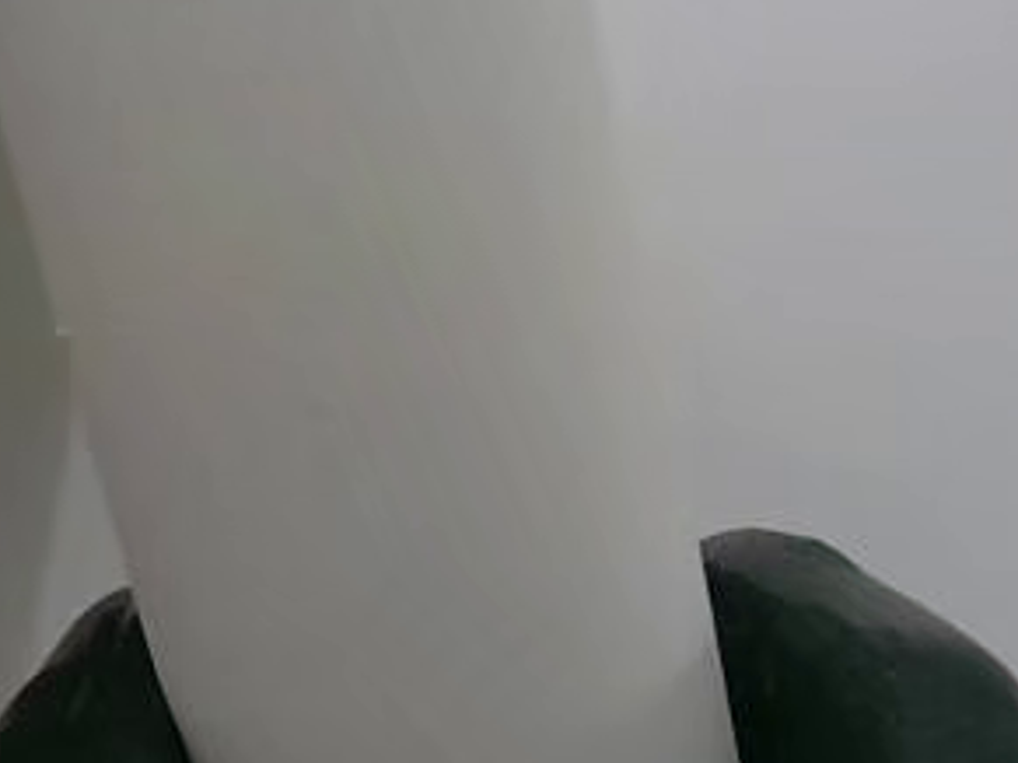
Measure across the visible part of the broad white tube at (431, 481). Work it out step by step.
Physical span ≈ 3.0 cm
Opposite edges: (124, 542), (666, 435)
Apparent span = √((666 − 124)² + (542 − 435)²) = 552 px
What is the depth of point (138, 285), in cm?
6.9
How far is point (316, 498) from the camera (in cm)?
6.8
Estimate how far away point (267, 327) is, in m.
0.067
